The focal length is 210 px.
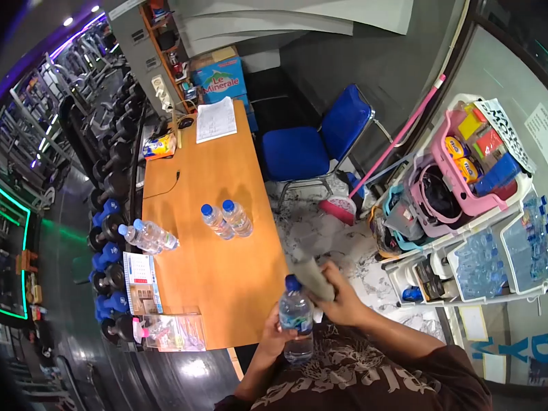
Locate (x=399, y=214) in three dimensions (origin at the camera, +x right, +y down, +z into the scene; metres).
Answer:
(0.715, 0.052, 1.056)

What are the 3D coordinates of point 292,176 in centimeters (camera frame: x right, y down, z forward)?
(11.8, -18.2, 132.1)

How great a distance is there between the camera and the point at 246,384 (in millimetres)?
332

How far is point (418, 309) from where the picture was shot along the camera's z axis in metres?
1.239

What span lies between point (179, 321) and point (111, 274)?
1.121 ft

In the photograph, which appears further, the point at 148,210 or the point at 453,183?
the point at 148,210

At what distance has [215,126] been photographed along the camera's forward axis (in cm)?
107.6

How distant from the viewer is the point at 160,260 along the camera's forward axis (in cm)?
78.3

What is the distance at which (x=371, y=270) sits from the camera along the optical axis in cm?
144.3

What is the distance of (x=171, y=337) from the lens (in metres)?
0.643

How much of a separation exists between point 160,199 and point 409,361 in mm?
1086

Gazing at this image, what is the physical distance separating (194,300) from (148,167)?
75.4cm

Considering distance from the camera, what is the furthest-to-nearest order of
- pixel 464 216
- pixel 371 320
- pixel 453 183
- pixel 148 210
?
pixel 148 210
pixel 464 216
pixel 453 183
pixel 371 320

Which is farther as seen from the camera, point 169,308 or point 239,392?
point 169,308

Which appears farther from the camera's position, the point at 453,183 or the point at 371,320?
the point at 453,183

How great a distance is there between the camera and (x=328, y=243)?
1579 millimetres

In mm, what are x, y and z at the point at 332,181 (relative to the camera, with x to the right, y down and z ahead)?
(512, -209, 1799)

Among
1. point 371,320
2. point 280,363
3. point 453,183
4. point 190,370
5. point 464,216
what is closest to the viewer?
point 371,320

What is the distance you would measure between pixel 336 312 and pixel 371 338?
0.103m

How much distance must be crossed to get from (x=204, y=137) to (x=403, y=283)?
5.604ft

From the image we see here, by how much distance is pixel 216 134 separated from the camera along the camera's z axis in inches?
40.74

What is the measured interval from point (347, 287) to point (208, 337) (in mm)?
608

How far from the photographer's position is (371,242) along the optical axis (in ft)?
5.026
